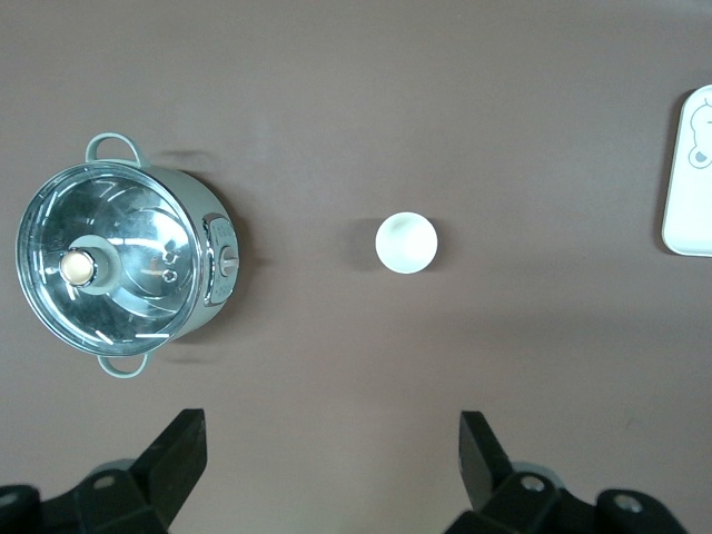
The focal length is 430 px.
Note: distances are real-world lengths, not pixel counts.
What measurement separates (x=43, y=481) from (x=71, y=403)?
0.157 m

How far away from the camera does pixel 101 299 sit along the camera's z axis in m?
0.564

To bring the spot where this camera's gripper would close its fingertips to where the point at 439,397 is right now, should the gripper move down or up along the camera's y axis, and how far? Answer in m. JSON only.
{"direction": "down", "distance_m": 0.128}

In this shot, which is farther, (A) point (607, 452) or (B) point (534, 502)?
(A) point (607, 452)

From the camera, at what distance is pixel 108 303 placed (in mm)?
568

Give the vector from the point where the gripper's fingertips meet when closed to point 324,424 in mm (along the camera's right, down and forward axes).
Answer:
(-45, 177, 510)

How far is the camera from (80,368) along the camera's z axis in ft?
2.293

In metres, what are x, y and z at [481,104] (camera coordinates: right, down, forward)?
(0.167, -0.230, 0.589)

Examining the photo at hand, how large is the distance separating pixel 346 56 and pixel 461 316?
40.3cm

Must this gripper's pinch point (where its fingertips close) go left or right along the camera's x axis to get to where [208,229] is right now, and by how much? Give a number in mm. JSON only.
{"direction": "left", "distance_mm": 178}

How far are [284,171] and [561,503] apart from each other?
1.913 ft

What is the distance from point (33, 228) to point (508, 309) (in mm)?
638

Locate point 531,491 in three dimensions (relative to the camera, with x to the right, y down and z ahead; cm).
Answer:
(4.1, 5.3, 10.3)

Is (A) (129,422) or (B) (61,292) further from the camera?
(A) (129,422)

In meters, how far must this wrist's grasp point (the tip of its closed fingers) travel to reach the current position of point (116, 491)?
0.078

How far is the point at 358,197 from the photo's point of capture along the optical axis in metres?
0.622

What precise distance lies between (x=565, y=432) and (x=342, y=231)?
44.8 cm

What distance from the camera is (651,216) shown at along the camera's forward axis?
23.18 inches

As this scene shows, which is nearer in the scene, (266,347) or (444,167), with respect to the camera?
(444,167)

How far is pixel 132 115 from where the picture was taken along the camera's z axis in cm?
63.4

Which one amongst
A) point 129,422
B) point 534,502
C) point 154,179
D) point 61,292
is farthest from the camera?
point 129,422

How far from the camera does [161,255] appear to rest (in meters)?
0.583

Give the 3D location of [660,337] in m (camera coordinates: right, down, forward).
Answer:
(0.429, 0.094, 0.610)

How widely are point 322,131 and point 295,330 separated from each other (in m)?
0.296

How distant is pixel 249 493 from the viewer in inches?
27.70

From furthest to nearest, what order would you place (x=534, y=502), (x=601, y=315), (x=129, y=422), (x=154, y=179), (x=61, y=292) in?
(x=129, y=422) → (x=601, y=315) → (x=61, y=292) → (x=154, y=179) → (x=534, y=502)

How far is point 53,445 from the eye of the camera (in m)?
0.723
